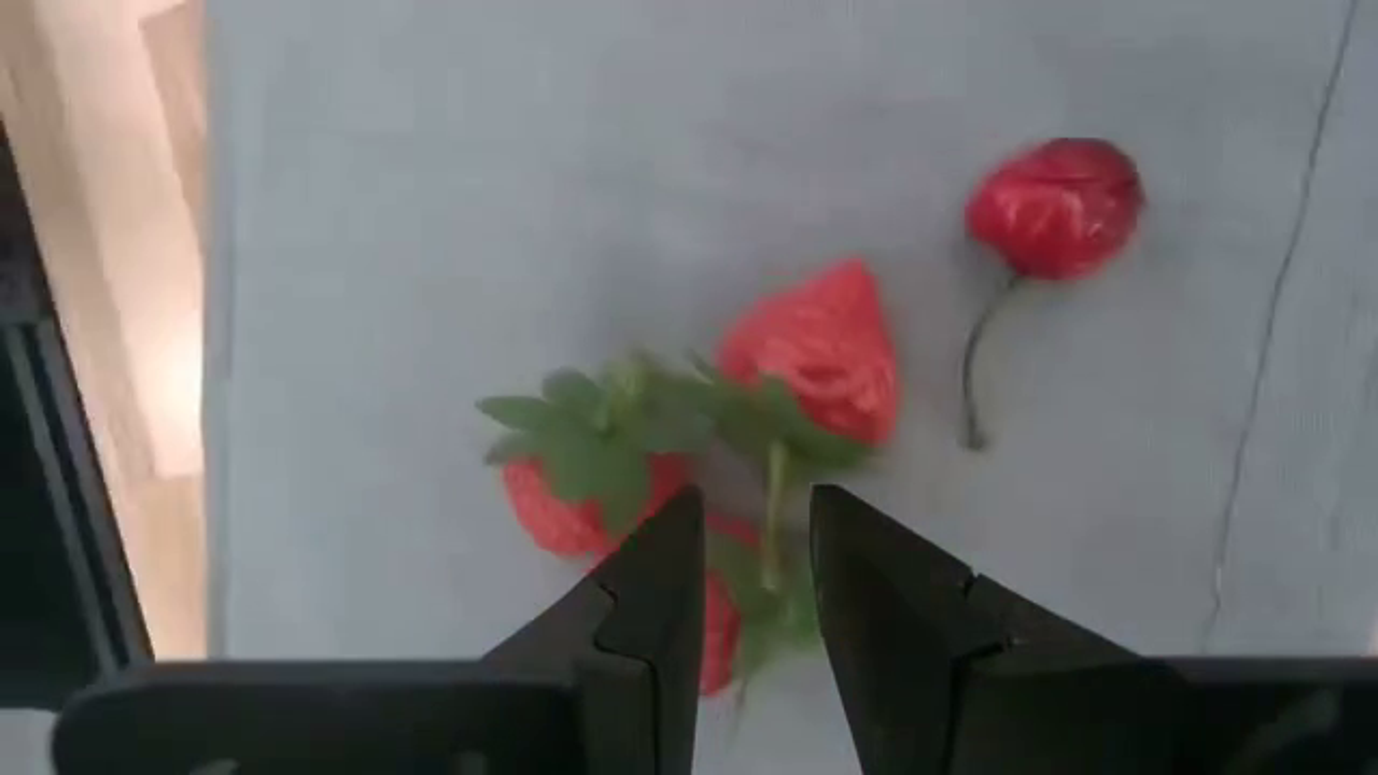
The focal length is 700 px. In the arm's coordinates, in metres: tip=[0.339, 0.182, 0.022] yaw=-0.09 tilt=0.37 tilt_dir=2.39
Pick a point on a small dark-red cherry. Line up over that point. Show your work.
Small dark-red cherry: at (1058, 205)
Going straight down, the gripper lands at: (779, 481)
Error right in the image ≈ 0.042 m
Error up in the image ≈ 0.047 m
Image right, in the arm's axes = (cos(yaw), sin(yaw)) = (cos(-0.09), sin(-0.09)) = (0.996, -0.090)
Image up, in the arm's axes = (-sin(yaw), cos(yaw)) = (0.090, 0.996)
Move = error right × image right + error up × image up = 0.042 × (0.996, -0.090) + 0.047 × (0.090, 0.996) = (0.046, 0.043) m
New position = tip + move = (0.339, 0.182) + (0.046, 0.043) = (0.385, 0.225) m
Distance to move = √(0.046² + 0.043²) = 0.063 m
Lined up before the move (within 0.02 m)? 0.063 ≥ 0.02, so no
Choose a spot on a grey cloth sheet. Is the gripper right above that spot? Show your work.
Grey cloth sheet: at (388, 194)
Going straight down, the gripper lands at: (779, 481)
Error right in the image ≈ -0.089 m
Error up in the image ≈ 0.055 m
Image right, in the arm's axes = (cos(yaw), sin(yaw)) = (cos(-0.09), sin(-0.09)) = (0.996, -0.090)
Image up, in the arm's axes = (-sin(yaw), cos(yaw)) = (0.090, 0.996)
Move = error right × image right + error up × image up = -0.089 × (0.996, -0.090) + 0.055 × (0.090, 0.996) = (-0.084, 0.063) m
New position = tip + move = (0.339, 0.182) + (-0.084, 0.063) = (0.255, 0.245) m
Distance to move = √((-0.084)² + 0.063²) = 0.105 m
Lined up (within 0.02 m)? 0.105 ≥ 0.02, so no
